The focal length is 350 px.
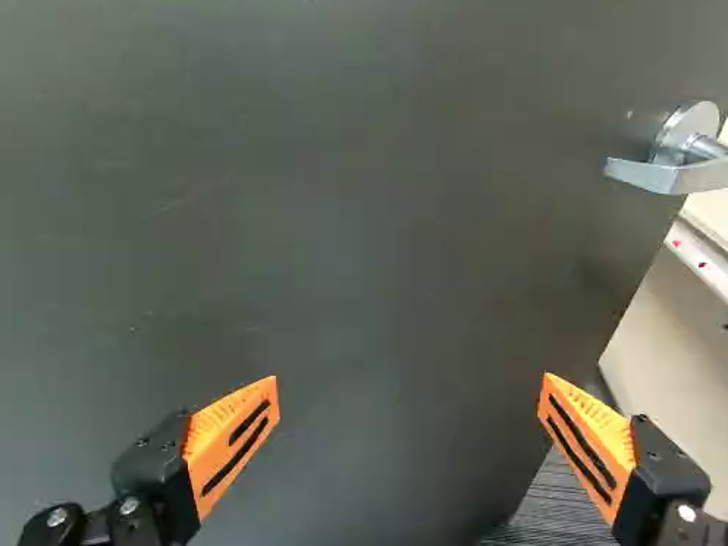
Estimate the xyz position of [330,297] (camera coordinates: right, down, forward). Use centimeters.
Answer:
(-2.8, 2.2, 30.8)

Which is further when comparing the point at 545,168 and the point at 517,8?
the point at 545,168

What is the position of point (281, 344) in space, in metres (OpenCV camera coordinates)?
(-0.073, 0.064, 0.317)

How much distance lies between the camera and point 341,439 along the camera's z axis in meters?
0.419

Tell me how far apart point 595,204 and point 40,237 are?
0.448 metres

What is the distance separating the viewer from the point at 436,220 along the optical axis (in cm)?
30.1

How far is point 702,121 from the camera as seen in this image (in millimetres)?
320

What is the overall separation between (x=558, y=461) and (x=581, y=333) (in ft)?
2.642

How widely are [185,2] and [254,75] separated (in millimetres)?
41

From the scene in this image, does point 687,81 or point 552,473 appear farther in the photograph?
point 552,473

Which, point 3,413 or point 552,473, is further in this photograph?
point 552,473

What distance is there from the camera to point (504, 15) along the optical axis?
235mm

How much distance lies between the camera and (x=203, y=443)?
0.128m

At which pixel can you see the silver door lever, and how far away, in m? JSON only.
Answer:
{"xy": [690, 170], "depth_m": 0.271}

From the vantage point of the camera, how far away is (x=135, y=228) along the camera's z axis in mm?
237

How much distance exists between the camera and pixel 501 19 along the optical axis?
0.774 ft

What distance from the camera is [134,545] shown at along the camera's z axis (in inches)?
3.68

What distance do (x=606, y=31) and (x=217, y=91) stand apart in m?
0.281
